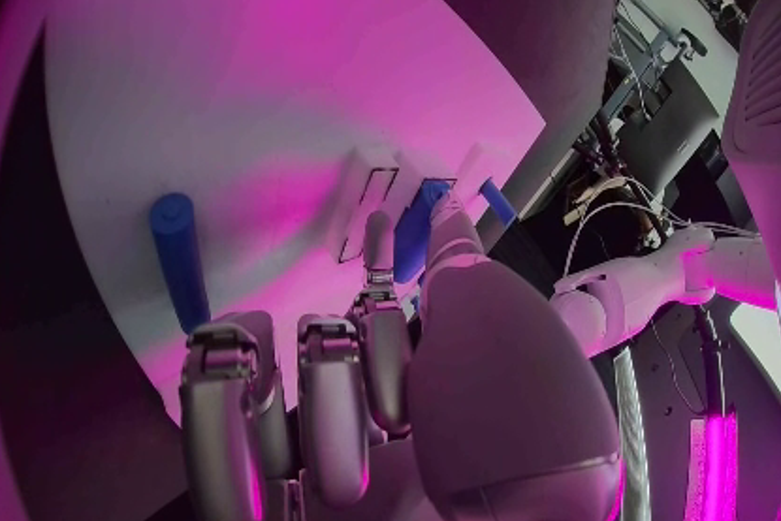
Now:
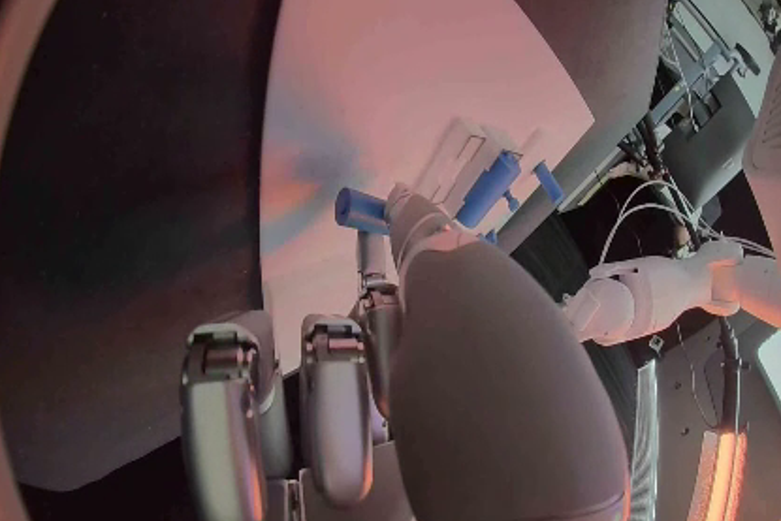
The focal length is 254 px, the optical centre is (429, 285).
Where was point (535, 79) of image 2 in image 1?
[462, 83]
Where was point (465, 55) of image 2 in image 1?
[344, 63]
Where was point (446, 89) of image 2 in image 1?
[327, 116]
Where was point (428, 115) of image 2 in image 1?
[307, 156]
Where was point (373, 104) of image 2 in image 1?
[218, 163]
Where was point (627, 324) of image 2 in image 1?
[600, 335]
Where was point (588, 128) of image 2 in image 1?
[539, 133]
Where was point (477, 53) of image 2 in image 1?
[363, 58]
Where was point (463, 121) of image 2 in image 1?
[363, 153]
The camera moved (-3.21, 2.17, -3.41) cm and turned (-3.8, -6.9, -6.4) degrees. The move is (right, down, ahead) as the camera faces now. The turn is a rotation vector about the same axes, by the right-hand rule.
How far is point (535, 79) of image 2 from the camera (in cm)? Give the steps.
In image 1: (462, 83)
Lens distortion: too large to triangulate
Depth by eye ≈ 15.1 cm
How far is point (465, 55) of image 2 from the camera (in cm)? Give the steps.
In image 1: (344, 63)
Lens distortion: too large to triangulate
Depth by eye ≈ 10.7 cm
